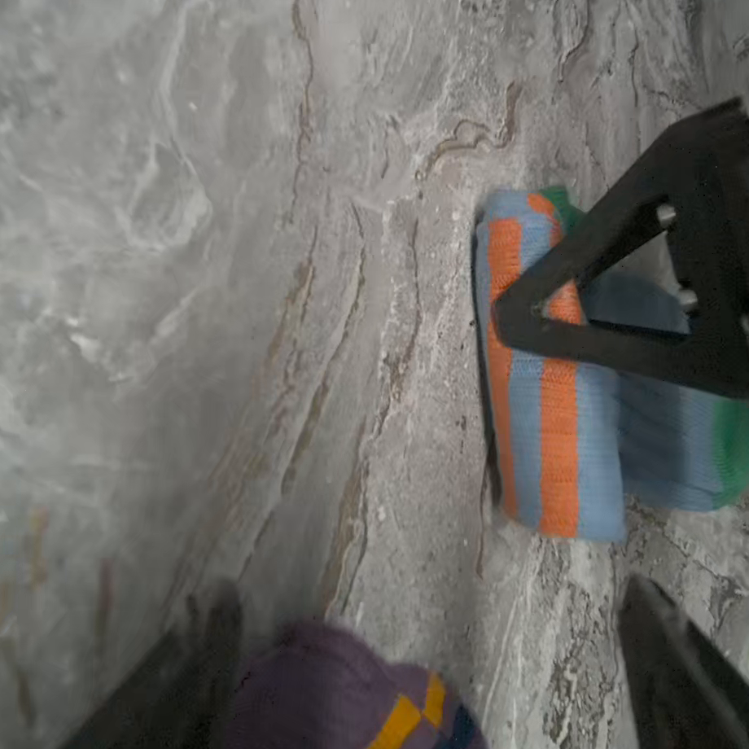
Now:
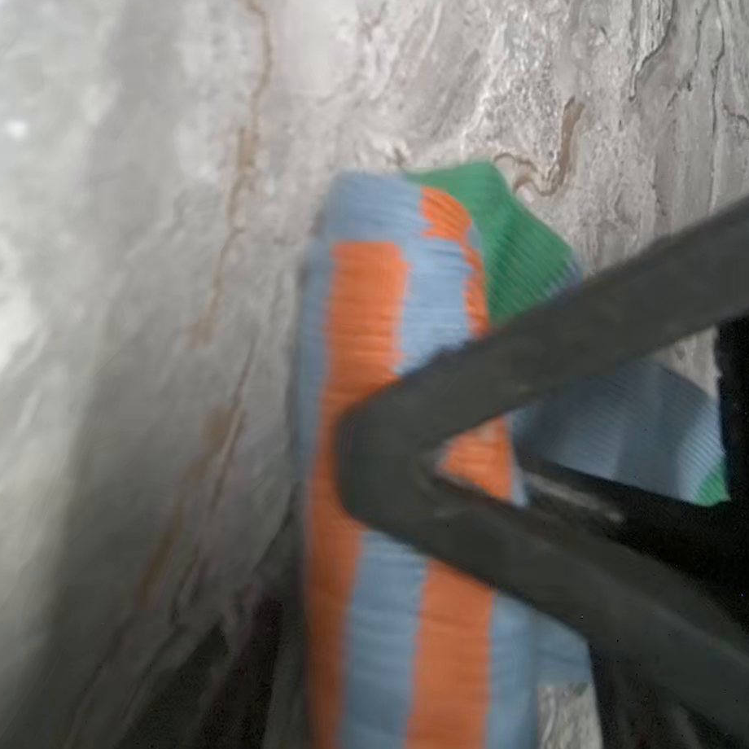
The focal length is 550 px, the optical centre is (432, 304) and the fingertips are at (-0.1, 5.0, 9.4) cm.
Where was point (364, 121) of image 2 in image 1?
[370, 100]
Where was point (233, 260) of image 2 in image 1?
[302, 179]
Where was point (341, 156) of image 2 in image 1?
[358, 121]
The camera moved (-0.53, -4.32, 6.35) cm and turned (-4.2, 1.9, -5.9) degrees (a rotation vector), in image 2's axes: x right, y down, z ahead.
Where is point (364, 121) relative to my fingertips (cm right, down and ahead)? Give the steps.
In image 1: (370, 100)
Lens distortion: small, but non-square pixels can throw off triangulation
Depth: about 11.2 cm
Right of the camera: about -1.4 cm
Down from the camera: about -3.5 cm
Offset = (right, down, depth) - fingertips = (-1.4, -3.5, 11.2) - (-0.1, 5.0, 9.4) = (-1.3, -8.5, 1.8) cm
If I closed now, would that point be between the fingertips? no
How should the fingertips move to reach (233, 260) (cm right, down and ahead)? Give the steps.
In image 1: (302, 179)
Lens distortion: small, but non-square pixels can throw off triangulation
Depth: about 9.4 cm
Right of the camera = (x - centre x) * depth / focal length = (233 - 432) * 9.4 / 550 = -3.4 cm
Down from the camera = (y - centre y) * depth / focal length = (260 - 304) * 9.4 / 550 = -0.8 cm
Offset = (right, down, depth) - fingertips = (-3.4, -0.8, 9.4) - (-0.1, 5.0, 9.4) = (-3.3, -5.8, 0.0) cm
If I closed now, would that point be between the fingertips? no
